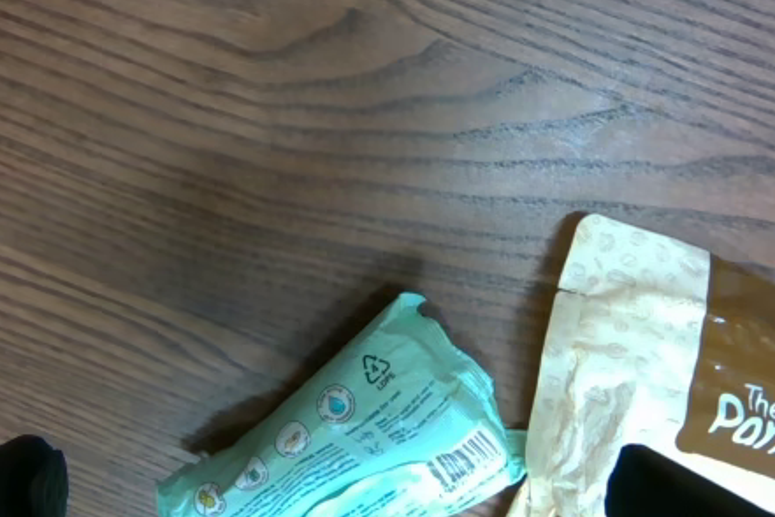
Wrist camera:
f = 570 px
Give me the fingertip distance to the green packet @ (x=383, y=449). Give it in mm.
106 mm
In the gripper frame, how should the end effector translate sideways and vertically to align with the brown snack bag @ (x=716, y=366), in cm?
right: 11.9 cm / down: 3.1 cm
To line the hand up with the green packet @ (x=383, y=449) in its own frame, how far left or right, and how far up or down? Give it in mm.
right: 19 mm / down: 69 mm
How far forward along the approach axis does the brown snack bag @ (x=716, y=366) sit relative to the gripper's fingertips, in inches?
2.8 in
